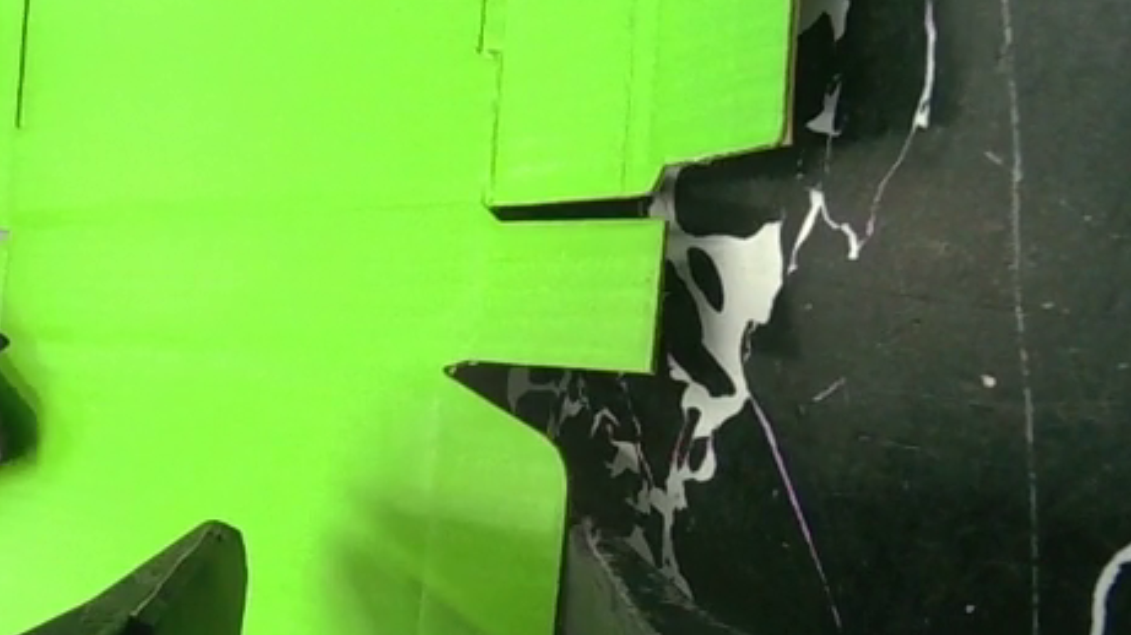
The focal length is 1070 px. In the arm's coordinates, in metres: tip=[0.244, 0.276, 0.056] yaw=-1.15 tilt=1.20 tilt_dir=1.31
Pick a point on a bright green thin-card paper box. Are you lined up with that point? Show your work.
Bright green thin-card paper box: at (244, 45)
Spot straight below the gripper: (477, 528)
Error right in the picture ≈ -0.051 m
Error up in the picture ≈ 0.071 m
Picture right, in the arm's axes = (cos(yaw), sin(yaw)) = (cos(-1.15), sin(-1.15)) = (0.408, -0.913)
Picture up, in the arm's axes = (-sin(yaw), cos(yaw)) = (0.913, 0.408)
Move = error right · picture right + error up · picture up = -0.051 · (0.408, -0.913) + 0.071 · (0.913, 0.408) = (0.044, 0.076) m
Goal = tip + move = (0.244, 0.276) + (0.044, 0.076) = (0.288, 0.352) m
Distance to move = √(0.044² + 0.076²) = 0.088 m
Lined up (within 0.02 m)? 0.088 ≥ 0.02, so no
